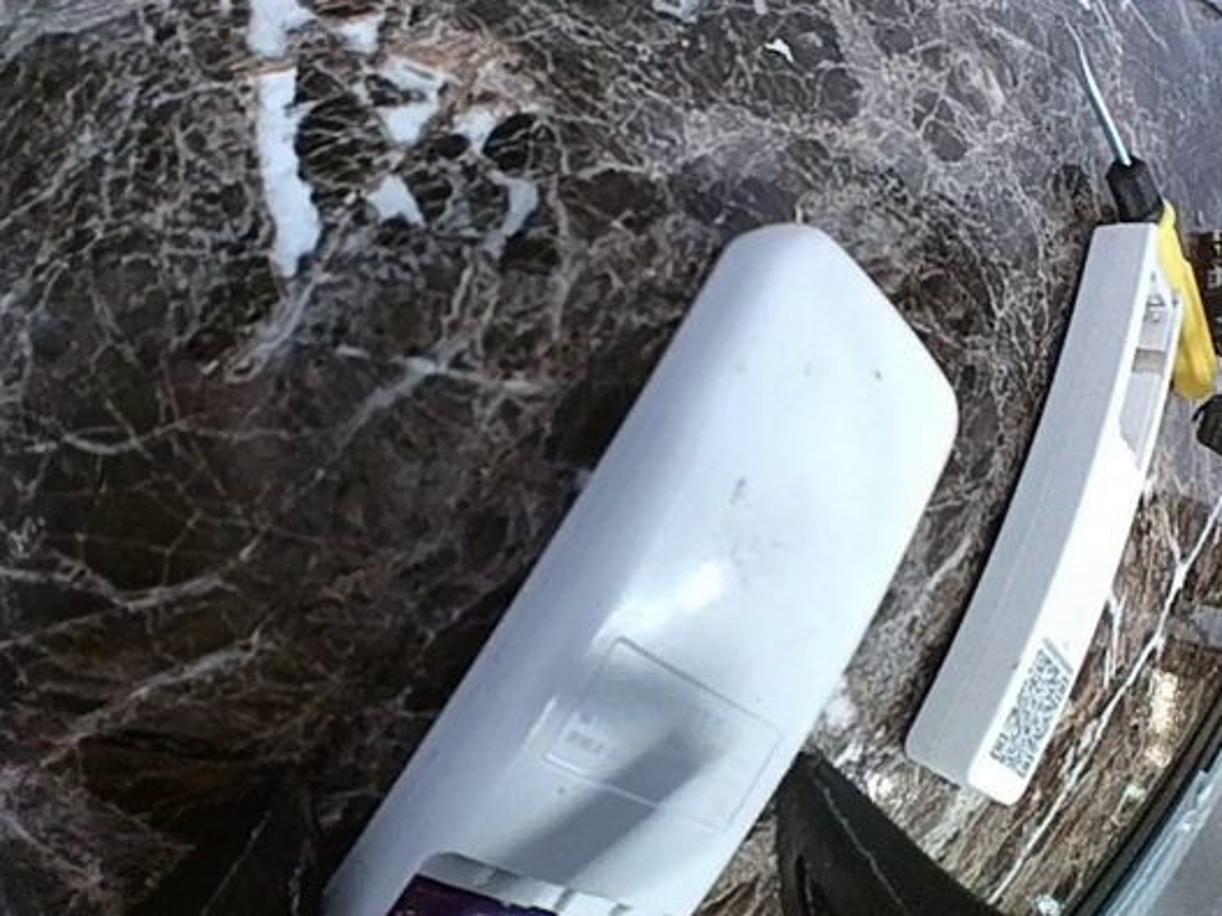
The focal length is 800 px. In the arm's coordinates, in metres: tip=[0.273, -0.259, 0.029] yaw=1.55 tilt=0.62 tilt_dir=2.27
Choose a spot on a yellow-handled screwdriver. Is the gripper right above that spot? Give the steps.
Yellow-handled screwdriver: at (1137, 198)
Where the gripper would land: (551, 802)
Gap right in the image ≈ 0.186 m
Gap up in the image ≈ 0.100 m
Image right, in the arm's axes = (cos(yaw), sin(yaw)) = (cos(1.55), sin(1.55)) = (0.021, 1.000)
Image up, in the arm's axes = (-sin(yaw), cos(yaw)) = (-1.000, 0.021)
Move = gap right × image right + gap up × image up = 0.186 × (0.021, 1.000) + 0.100 × (-1.000, 0.021) = (-0.096, 0.188) m
Goal = tip + move = (0.273, -0.259) + (-0.096, 0.188) = (0.177, -0.071) m
Distance to move = √((-0.096)² + 0.188²) = 0.211 m
Lined up (within 0.02 m)? 0.211 ≥ 0.02, so no
